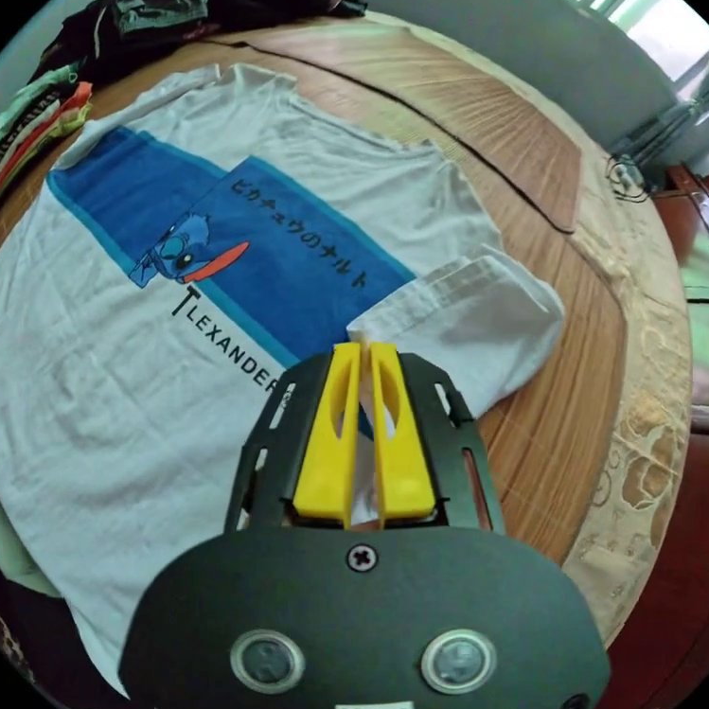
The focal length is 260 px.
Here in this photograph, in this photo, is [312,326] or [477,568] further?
[312,326]

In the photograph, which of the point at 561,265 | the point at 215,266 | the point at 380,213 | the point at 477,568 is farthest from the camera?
the point at 561,265

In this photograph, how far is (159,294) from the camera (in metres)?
0.178

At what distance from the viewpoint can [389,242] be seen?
0.766 feet

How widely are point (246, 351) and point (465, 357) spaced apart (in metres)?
0.173

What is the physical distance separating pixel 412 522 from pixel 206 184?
12.05 inches

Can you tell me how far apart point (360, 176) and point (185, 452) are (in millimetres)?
299

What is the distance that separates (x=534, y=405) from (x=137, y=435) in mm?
353

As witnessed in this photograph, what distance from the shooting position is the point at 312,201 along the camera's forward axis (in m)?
0.226

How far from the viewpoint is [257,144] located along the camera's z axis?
0.231 m

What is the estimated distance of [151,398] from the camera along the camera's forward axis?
0.161m

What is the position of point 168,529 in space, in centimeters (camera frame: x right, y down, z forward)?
(-13.9, 12.7, 14.0)

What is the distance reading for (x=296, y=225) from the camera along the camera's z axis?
0.712 ft

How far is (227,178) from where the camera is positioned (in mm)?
214

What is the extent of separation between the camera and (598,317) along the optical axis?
28.5 centimetres

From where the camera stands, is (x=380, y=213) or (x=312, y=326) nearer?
(x=312, y=326)

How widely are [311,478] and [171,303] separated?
189 millimetres

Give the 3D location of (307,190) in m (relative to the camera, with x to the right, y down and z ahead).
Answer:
(-0.048, -0.159, 0.228)

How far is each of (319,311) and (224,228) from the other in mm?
116

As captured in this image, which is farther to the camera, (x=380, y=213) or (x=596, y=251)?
(x=596, y=251)

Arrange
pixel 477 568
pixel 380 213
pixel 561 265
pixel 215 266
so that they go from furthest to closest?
pixel 561 265 > pixel 380 213 > pixel 215 266 > pixel 477 568

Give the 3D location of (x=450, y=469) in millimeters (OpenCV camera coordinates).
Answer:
(26, 31, 65)

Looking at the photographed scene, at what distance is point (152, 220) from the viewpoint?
189 millimetres
